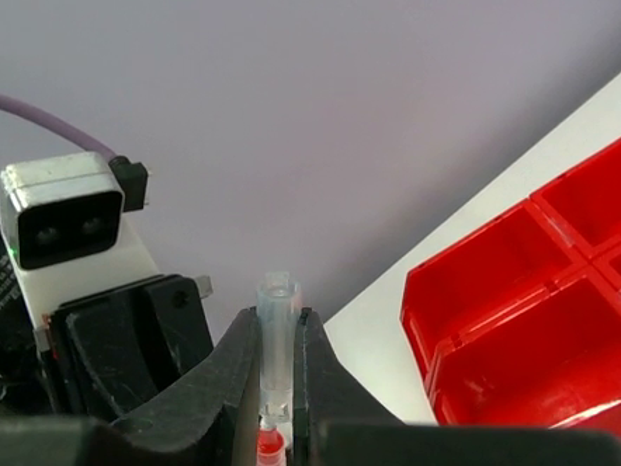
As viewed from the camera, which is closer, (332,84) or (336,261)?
(332,84)

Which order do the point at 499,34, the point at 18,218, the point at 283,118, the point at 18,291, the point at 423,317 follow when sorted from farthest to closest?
the point at 499,34 > the point at 283,118 > the point at 423,317 > the point at 18,291 > the point at 18,218

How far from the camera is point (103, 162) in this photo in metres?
0.221

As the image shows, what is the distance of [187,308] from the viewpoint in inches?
9.21

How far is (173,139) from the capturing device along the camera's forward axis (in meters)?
0.643

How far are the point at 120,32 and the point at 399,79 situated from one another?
0.334 m

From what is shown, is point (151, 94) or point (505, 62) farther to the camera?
point (505, 62)

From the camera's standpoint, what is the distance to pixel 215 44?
2.038 ft

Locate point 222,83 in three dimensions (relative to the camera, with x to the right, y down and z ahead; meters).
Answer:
(-0.101, -0.172, 0.638)

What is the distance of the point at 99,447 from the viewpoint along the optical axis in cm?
3.4

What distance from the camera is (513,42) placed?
72.6 centimetres

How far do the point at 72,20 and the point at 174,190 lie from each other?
21.0 cm

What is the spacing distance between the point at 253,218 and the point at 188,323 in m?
0.479

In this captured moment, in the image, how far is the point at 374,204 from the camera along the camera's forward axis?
2.458 feet

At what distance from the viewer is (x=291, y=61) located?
652 mm

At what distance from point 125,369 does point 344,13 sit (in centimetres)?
54.8

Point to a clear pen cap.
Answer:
(277, 341)

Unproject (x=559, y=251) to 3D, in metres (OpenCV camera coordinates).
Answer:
(0.216, 0.017, 0.479)
